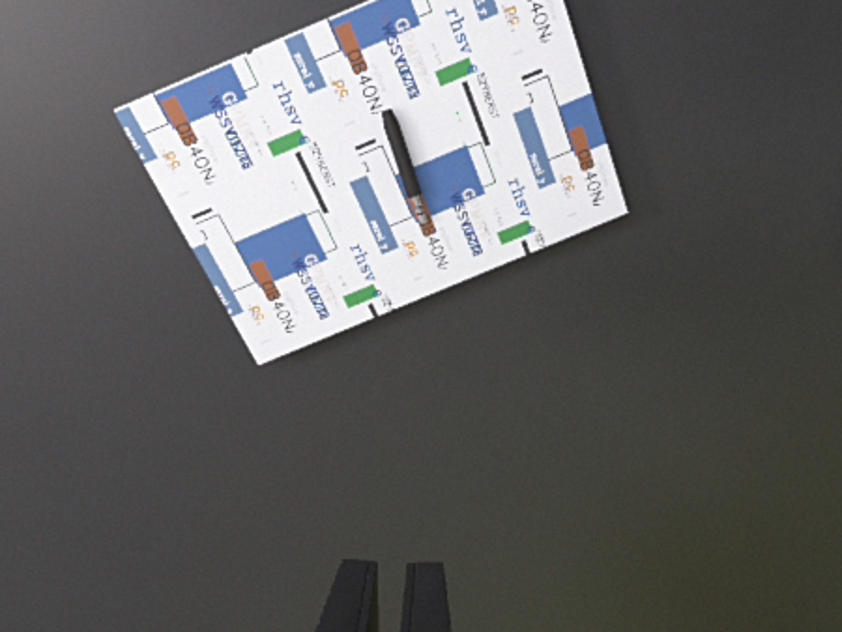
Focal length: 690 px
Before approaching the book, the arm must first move 49 mm left and 51 mm up.
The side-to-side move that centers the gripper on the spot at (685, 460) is 153 mm right.
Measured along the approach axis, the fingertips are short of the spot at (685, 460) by 260 mm.
